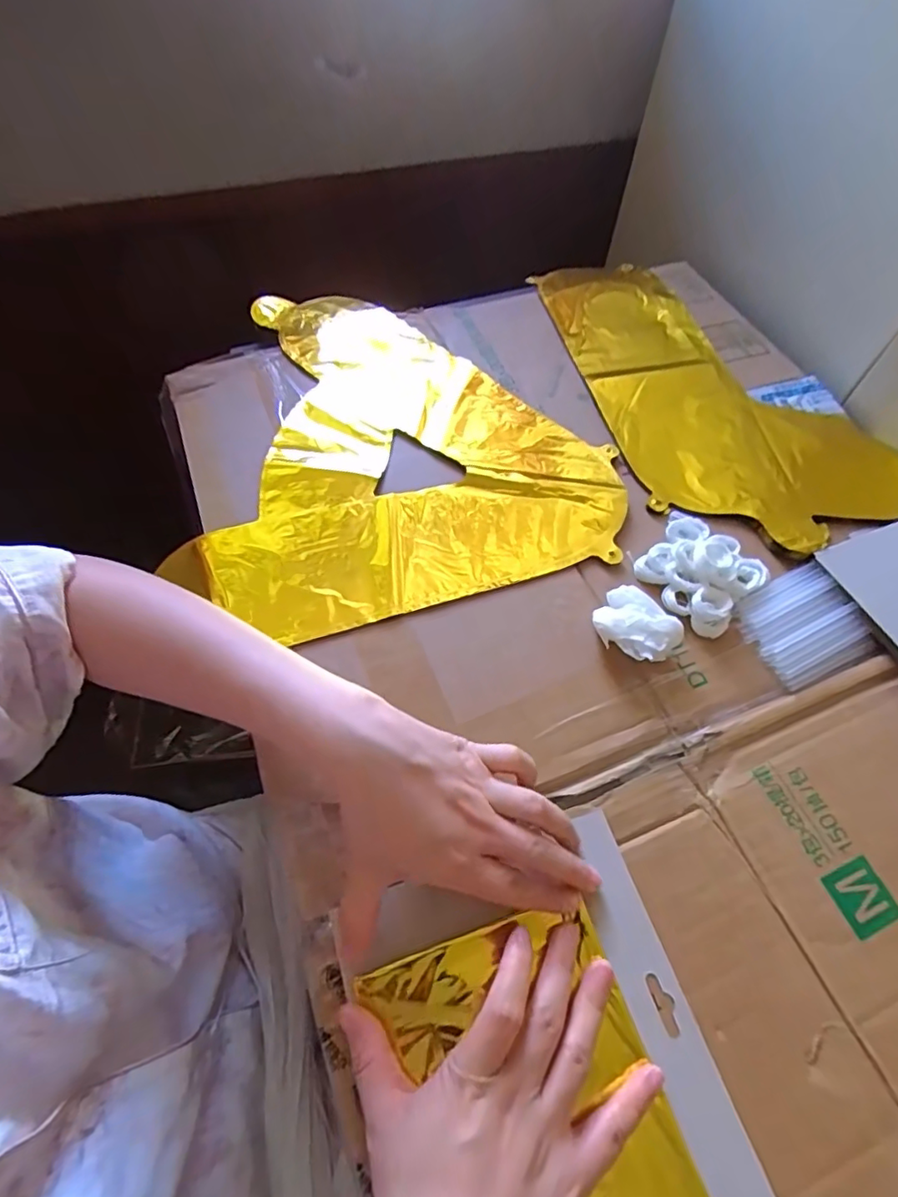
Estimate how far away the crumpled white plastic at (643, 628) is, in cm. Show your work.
Endpoints: (606, 594), (679, 648)
Real size ~ 6.0 cm
Apparent size = sqrt((679 - 606)**2 + (648 - 594)**2) = 91 px
Focal length ~ 570 px
Depth = focal length * real size / apparent size = 570 * 6.0 / 91 = 37.6 cm
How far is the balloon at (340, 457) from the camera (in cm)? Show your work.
Endpoints: (163, 563), (620, 560)
Real size ~ 38.8 cm
Apparent size = sqrt((620 - 163)**2 + (563 - 560)**2) = 457 px
Depth = focal length * real size / apparent size = 570 * 38.8 / 457 = 48.4 cm
